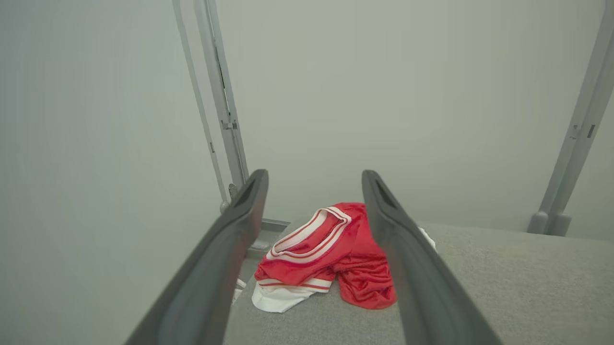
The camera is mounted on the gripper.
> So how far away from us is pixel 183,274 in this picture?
About 6.3 centimetres.
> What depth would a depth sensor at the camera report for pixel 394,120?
The depth is 64.0 centimetres.
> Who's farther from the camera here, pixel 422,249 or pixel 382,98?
It would be pixel 382,98.
